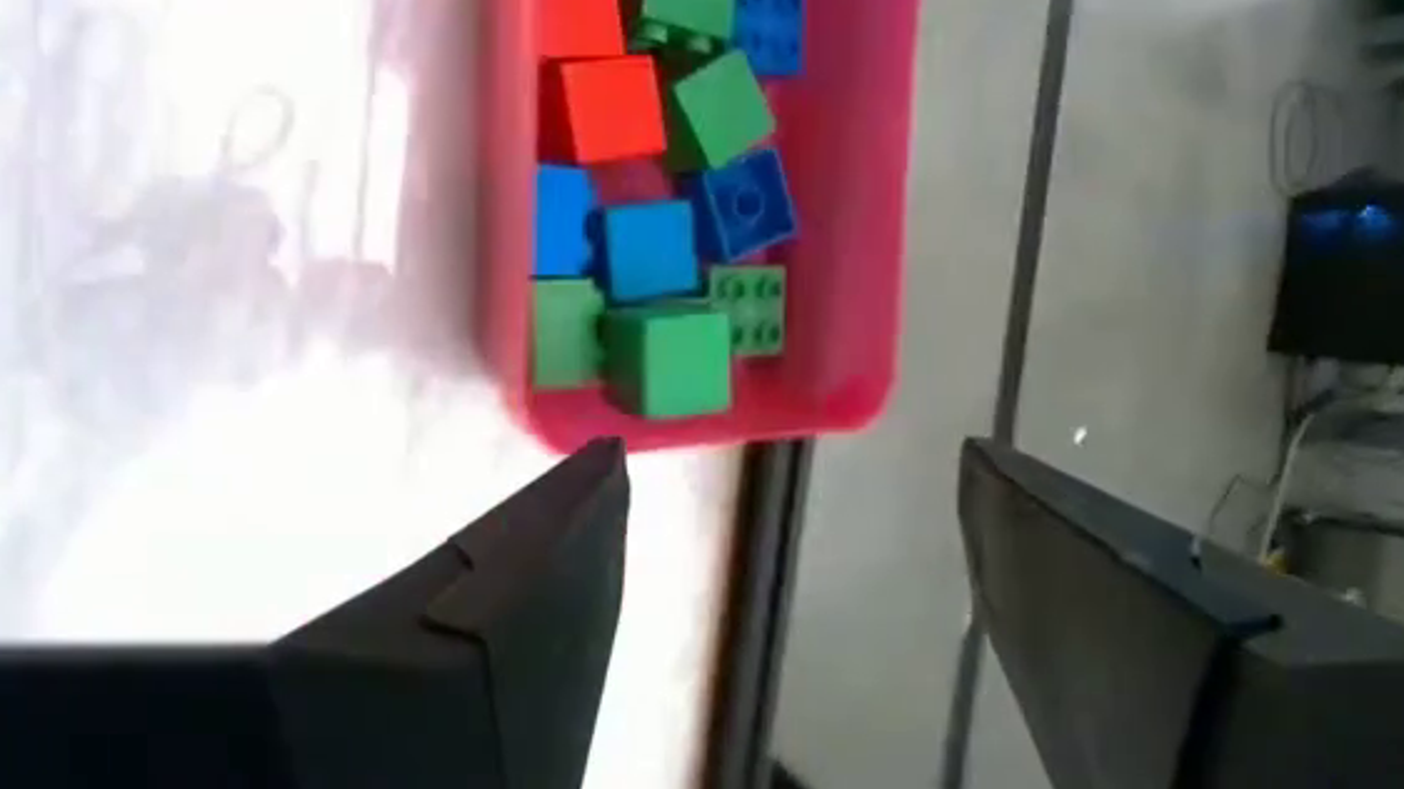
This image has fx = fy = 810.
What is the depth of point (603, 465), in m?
0.096
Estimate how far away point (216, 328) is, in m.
0.224
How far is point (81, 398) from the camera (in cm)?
21.0
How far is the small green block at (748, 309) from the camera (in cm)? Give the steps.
Real size: about 3.1 cm
Edge pixels: (748, 268), (748, 355)
Size in the image = 355 - 268 = 87 px
Distance = focal length * real size / size in the image = 810 * 3.1 / 87 = 28.9 cm
